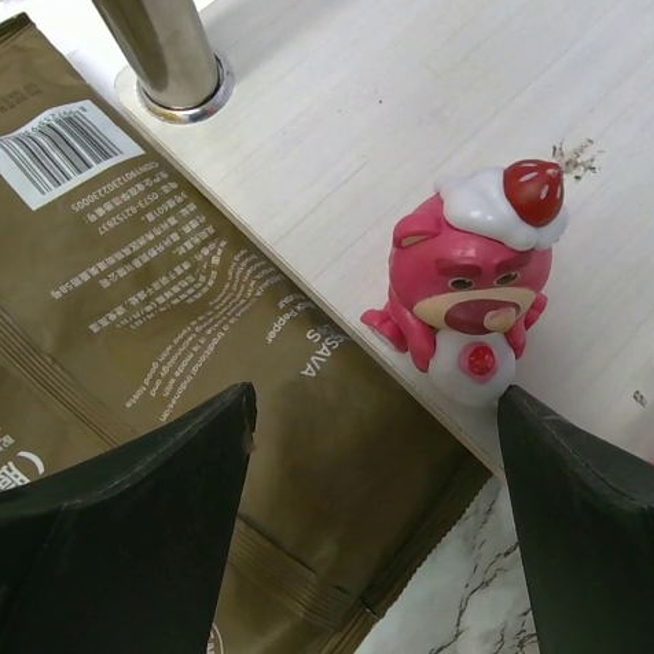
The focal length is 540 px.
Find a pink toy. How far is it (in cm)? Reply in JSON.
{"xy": [471, 256], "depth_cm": 10.5}
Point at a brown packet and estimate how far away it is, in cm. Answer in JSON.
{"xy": [114, 302], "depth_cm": 19.8}
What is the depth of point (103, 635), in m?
0.07
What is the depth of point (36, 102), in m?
0.20
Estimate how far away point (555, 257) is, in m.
0.17
